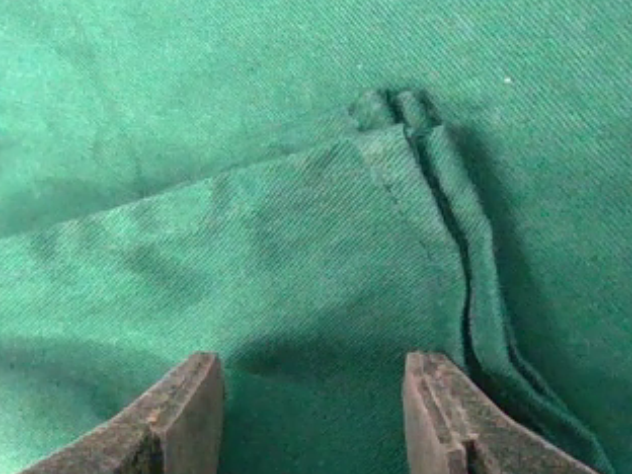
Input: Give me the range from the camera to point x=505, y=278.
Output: 132 mm.
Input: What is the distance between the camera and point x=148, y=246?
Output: 159 mm.
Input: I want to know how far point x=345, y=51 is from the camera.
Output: 140 mm.
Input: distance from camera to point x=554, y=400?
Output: 131 mm.
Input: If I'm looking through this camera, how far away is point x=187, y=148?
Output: 165 mm.
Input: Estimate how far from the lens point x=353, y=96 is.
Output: 141 mm.
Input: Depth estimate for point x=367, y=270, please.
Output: 141 mm.
